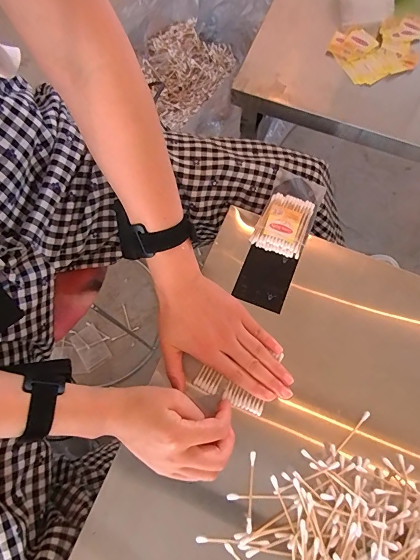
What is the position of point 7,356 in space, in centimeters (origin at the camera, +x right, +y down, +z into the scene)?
(-22.8, 8.5, 40.5)

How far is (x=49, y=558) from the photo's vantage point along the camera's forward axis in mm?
358

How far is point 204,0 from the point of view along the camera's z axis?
3.070 ft

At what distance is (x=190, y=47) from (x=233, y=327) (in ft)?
3.12

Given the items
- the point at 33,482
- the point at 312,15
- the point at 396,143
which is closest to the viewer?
the point at 33,482

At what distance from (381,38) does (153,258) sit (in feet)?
1.71

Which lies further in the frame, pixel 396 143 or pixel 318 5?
pixel 318 5

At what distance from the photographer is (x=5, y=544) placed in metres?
0.33

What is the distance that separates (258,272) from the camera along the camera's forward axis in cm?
43.4

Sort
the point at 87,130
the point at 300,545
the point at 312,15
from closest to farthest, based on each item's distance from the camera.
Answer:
the point at 87,130, the point at 300,545, the point at 312,15

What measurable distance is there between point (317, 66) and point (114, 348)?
2.417ft

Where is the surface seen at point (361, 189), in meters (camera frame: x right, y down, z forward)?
(0.442, -0.263, 1.050)

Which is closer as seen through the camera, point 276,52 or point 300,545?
point 300,545

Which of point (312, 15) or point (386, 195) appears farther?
point (386, 195)

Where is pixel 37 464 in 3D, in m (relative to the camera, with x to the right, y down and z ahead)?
(-0.199, 0.214, 0.416)

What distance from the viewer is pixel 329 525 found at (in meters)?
0.35

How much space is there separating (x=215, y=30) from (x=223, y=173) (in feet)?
2.39

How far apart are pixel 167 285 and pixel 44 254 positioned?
150mm

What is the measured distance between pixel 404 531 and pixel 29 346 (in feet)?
1.47

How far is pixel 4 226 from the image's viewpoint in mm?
372

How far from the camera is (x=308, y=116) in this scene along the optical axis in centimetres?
53.9

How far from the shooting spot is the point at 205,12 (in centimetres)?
95.1

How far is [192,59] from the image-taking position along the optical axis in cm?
100.5
